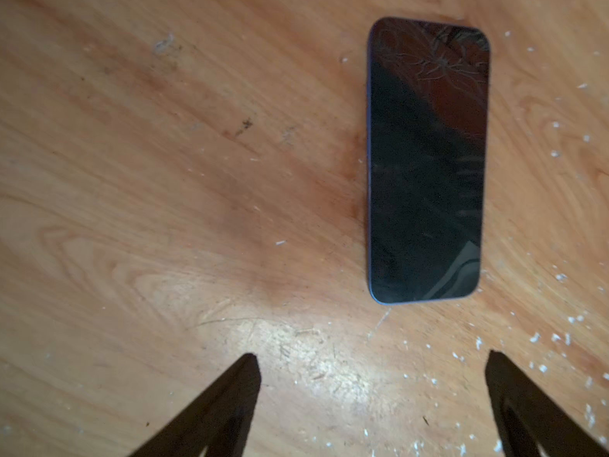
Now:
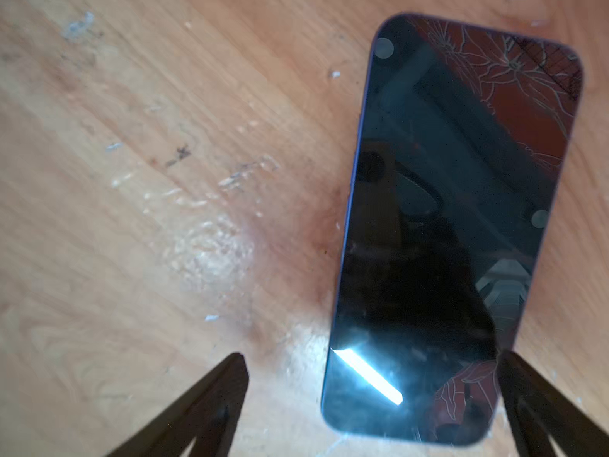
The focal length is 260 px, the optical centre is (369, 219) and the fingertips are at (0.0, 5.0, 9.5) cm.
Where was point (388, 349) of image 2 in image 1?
[407, 236]
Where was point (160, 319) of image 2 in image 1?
[241, 251]
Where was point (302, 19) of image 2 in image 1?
[318, 26]
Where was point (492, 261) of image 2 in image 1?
[460, 164]
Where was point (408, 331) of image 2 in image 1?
[418, 221]
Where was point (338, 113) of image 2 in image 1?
[350, 85]
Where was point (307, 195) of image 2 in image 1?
[337, 142]
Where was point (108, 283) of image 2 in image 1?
[198, 230]
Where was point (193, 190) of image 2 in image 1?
[257, 150]
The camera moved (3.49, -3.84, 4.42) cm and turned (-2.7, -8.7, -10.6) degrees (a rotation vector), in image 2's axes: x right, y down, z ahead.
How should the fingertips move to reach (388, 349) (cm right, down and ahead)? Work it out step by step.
In image 1: (407, 236)
Lens distortion: small
With the camera's turn undone = (407, 236) rotated by (2.7, 8.7, 10.6) degrees = (445, 235)
Disparity in y = 235 - 349 = -114 px
Pixels from centre = 235 - 219 = 16 px
Depth = (focal length * move down - pixels from centre * move ahead) / disparity = (260 * (-3.84) - 16 * 4.42) / (-114) = (-998.4 - 70.72) / (-114) = -1069.12 / (-114) = 9.4 cm
Right of the camera ~ 0.7 cm
Down from the camera ~ 4.4 cm
Offset = (right, down, depth) - fingertips = (0.7, 4.4, 9.4) - (0.0, 5.0, 9.5) = (0.7, -0.6, -0.1) cm
Between the fingers? yes
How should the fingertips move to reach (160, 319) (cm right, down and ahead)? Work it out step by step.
In image 1: (241, 251)
Lens distortion: small
With the camera's turn undone = (241, 251) rotated by (2.7, 8.7, 10.6) degrees = (285, 218)
Disparity in x = 285 - 160 = 125 px
Pixels from centre = 285 - 369 = -84 px
Depth = (focal length * move right - pixels from centre * move ahead) / disparity = (260 * 3.49 - (-84) * 4.42) / 125 = (907.4 - (-371.28)) / 125 = 1278.68 / 125 = 10.2 cm
Right of the camera ~ -8.2 cm
Down from the camera ~ 3.7 cm
Offset = (right, down, depth) - fingertips = (-8.2, 3.7, 10.2) - (0.0, 5.0, 9.5) = (-8.2, -1.3, 0.7) cm
Between the fingers? no
